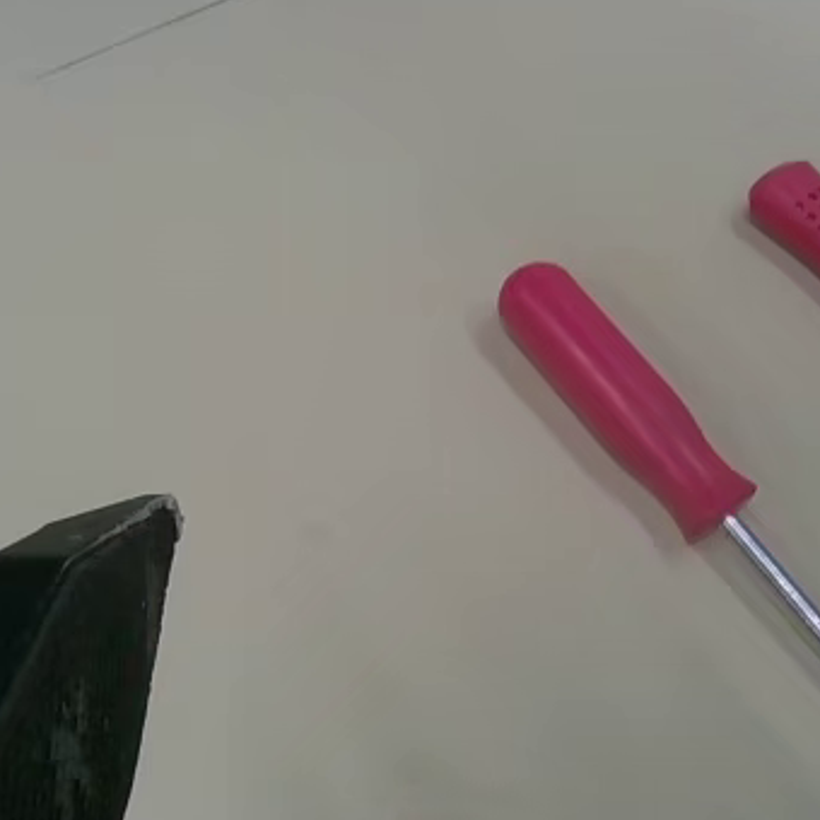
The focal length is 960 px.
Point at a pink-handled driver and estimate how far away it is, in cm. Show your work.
Location: (618, 394)
Opposite edges: (675, 518), (731, 468)
Size in pixels = sqrt((731 - 675)**2 + (518 - 468)**2) = 75 px
True size ~ 1.8 cm
Distance = focal length * true size / size in pixels = 960 * 1.8 / 75 = 23.0 cm
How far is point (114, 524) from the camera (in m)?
0.083
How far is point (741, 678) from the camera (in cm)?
21.5
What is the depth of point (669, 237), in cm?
27.8
